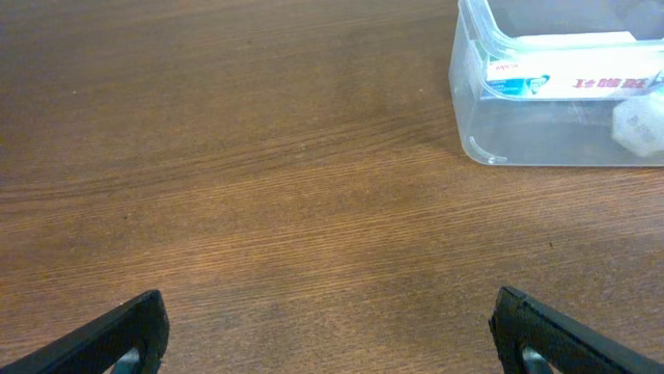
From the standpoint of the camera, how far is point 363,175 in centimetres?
24.8

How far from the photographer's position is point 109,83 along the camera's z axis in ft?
1.137

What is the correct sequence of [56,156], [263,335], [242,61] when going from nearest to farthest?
1. [263,335]
2. [56,156]
3. [242,61]

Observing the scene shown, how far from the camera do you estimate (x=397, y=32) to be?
0.349 metres

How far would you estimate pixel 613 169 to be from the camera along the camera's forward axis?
0.756ft

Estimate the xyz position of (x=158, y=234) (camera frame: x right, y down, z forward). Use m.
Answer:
(-0.123, 0.032, 0.235)

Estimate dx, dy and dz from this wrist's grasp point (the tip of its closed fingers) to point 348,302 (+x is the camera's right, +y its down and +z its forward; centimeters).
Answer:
(0.9, 3.3, 10.1)

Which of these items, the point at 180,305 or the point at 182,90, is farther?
the point at 182,90

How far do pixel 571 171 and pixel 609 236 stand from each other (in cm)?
5.0

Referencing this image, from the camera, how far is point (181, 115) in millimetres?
306

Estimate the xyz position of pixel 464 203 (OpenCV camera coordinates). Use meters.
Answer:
(0.088, 0.010, 0.227)

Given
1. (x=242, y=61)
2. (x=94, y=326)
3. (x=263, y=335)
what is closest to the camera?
(x=94, y=326)

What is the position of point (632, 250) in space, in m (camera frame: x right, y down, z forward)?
(0.177, 0.037, 0.198)

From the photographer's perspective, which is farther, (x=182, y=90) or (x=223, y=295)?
(x=182, y=90)

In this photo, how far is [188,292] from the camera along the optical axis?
0.209 meters

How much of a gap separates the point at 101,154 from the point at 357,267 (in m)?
0.242

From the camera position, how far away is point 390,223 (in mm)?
223

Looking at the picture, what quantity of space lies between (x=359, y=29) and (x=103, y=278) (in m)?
0.323

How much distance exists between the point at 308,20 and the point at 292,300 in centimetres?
31.2

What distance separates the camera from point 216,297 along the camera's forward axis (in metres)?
0.205

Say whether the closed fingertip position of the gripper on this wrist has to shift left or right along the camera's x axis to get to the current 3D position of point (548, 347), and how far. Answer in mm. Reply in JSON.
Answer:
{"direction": "right", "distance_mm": 47}

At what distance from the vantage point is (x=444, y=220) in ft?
0.724

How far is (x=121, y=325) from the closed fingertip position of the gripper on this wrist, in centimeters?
5.1

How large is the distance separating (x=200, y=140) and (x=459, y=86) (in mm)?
221

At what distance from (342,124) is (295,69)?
9.2cm

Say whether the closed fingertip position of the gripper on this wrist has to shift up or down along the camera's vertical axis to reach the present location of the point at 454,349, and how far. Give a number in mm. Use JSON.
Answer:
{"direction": "down", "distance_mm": 52}

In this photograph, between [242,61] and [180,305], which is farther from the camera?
[242,61]
